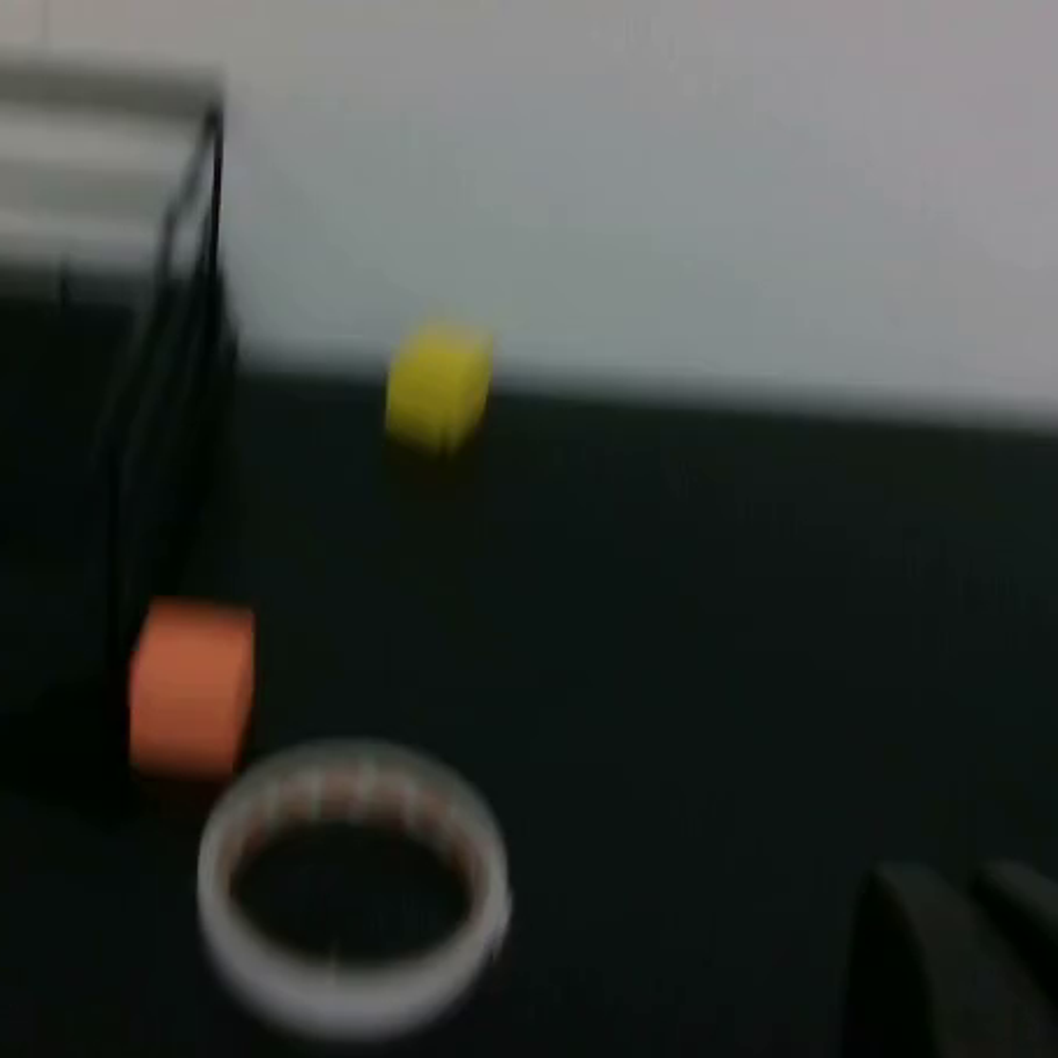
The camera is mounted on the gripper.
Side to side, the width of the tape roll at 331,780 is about 9.6cm.
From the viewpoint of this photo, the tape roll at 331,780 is 47.6cm away.
